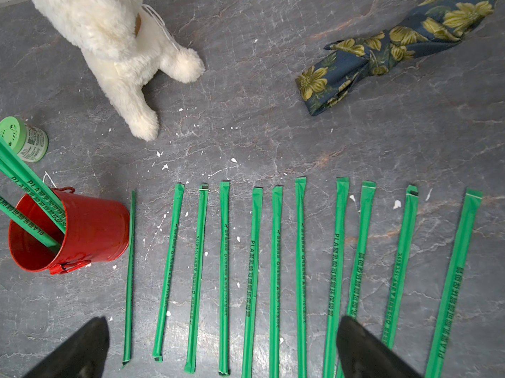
Q1. If I wanted my jaws lined up with the red storage container at (x=98, y=230), how far would I slide sideways?
A1. Left 17.3 cm.

Q2. How much more must the gripper move forward for its fingers to be level with the red storage container at (x=98, y=230)?
A2. 20.0 cm.

